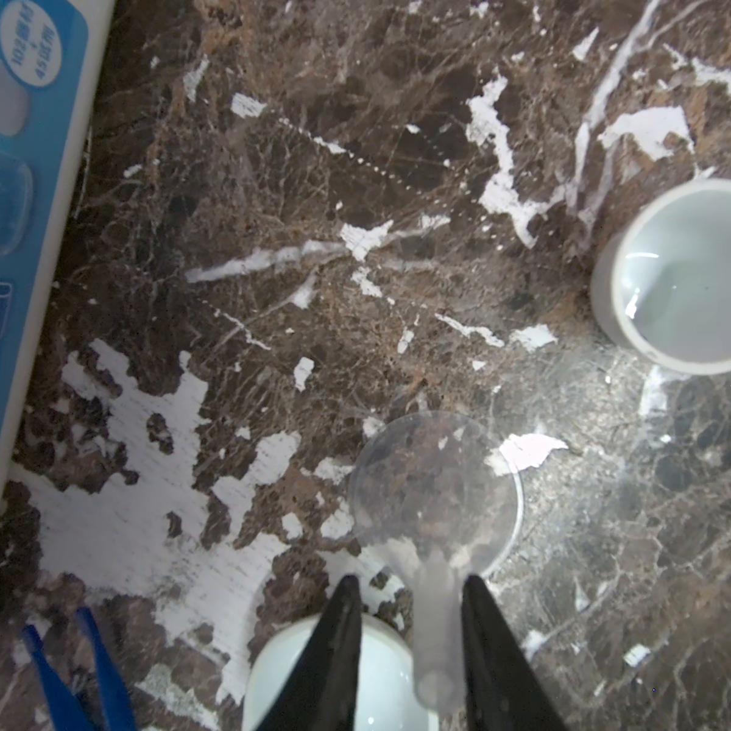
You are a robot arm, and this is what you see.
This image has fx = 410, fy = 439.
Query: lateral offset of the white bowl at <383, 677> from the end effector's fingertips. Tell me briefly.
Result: 7 millimetres left.
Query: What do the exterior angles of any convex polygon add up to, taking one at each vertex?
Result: They always add up to 360 degrees.
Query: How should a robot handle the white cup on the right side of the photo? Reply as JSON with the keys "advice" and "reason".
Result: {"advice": "Grip it gently by the sides, keep it upright and move it slowly", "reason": "It seems to hold a clear liquid that could spill"}
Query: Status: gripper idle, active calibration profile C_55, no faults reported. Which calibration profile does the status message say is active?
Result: C_55
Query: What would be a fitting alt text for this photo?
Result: A gripper holds a clear, round-ended tool above a brown and white marbled surface with white cups and blue items around it.
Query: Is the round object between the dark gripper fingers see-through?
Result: Yes, it is
